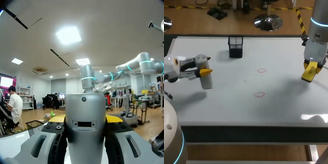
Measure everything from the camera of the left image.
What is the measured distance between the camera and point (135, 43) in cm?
176.2

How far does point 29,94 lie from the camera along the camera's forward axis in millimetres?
3950

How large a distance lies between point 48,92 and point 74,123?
6.43 m

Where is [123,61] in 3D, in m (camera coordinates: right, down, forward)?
(2.102, -1.112, 3.196)

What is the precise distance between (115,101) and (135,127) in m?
3.17

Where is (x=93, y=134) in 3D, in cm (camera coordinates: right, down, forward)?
(1.2, 5.8, 6.4)

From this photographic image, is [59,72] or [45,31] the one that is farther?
[59,72]

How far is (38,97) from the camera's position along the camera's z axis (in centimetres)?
469.4

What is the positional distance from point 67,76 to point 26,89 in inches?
128.87

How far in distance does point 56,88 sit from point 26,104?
9.395 feet

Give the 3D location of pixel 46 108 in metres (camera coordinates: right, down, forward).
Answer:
(-2.638, 1.931, 4.686)

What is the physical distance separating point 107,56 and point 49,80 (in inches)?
205.01

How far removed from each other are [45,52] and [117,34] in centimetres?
259.4

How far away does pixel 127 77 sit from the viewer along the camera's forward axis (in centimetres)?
402.9

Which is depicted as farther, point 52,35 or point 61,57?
point 61,57

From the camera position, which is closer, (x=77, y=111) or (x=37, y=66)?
(x=77, y=111)

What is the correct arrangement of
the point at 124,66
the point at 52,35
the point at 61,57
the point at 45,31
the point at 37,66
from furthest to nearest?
the point at 37,66, the point at 61,57, the point at 52,35, the point at 45,31, the point at 124,66

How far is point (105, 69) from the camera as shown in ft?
14.01

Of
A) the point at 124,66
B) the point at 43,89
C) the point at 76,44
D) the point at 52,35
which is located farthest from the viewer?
the point at 43,89

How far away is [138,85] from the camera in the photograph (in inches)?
138.25

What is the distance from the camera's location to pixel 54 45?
213.6cm

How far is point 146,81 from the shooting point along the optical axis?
3263 mm

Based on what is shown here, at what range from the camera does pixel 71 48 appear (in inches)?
95.53
